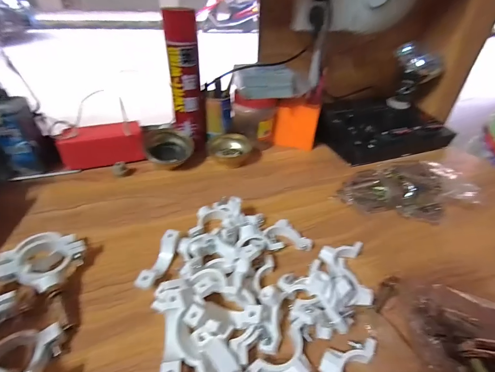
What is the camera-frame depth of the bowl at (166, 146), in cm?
56.8
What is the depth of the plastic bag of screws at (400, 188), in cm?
47.4
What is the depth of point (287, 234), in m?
0.404
